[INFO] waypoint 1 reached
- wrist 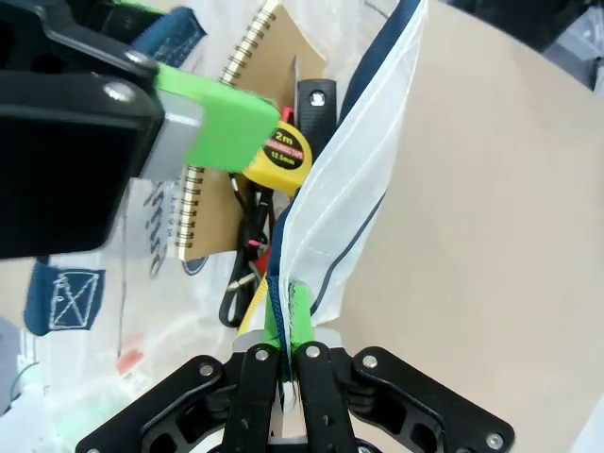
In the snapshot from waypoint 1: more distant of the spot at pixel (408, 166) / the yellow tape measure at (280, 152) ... The spot at pixel (408, 166)
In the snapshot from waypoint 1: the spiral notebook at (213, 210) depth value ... 27.0 centimetres
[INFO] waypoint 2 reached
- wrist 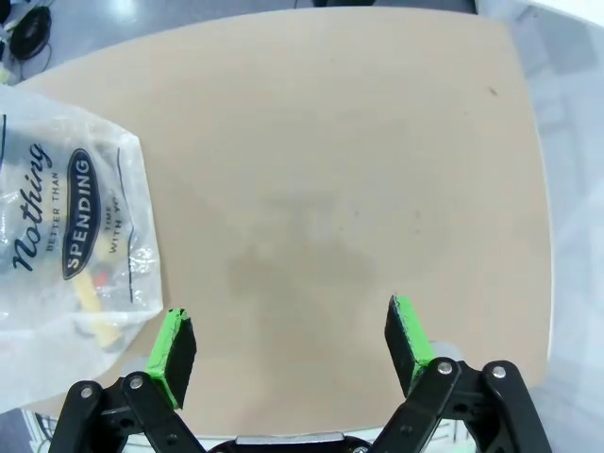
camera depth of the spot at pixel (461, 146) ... 43.5 centimetres
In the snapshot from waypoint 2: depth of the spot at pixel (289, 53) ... 43.8 centimetres
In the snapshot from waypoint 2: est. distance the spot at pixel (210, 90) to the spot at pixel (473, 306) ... 47.5 centimetres
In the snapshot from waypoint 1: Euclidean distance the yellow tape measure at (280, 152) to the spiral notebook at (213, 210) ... 7.1 centimetres
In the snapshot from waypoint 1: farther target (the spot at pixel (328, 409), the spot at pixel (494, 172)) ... The spot at pixel (494, 172)
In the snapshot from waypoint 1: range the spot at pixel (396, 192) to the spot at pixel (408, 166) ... 3.2 centimetres
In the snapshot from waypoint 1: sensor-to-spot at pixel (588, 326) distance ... 38.5 centimetres
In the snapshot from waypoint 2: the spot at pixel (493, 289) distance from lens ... 43.3 centimetres
